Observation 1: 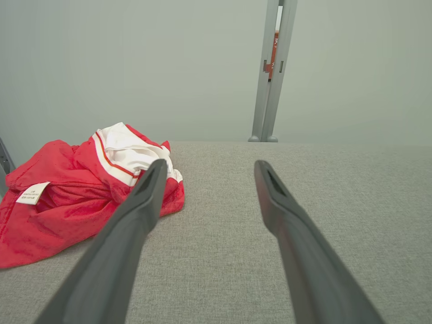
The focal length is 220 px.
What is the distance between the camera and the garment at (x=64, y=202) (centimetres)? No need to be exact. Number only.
25
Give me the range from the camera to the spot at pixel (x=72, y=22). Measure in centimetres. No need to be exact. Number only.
58
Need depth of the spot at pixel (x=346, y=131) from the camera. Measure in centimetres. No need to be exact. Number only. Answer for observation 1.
81
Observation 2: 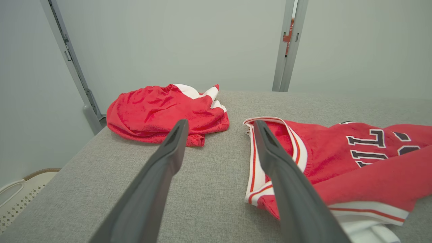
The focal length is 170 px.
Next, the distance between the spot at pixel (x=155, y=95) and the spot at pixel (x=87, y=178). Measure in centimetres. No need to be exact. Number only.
20
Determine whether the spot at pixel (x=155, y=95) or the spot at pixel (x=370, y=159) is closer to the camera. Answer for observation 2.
spot at pixel (x=370, y=159)
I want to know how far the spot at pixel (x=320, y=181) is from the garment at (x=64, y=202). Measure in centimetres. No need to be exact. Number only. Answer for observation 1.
37
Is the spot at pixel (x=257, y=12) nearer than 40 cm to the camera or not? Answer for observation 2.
no
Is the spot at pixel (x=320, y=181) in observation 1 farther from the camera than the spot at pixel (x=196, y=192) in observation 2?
yes
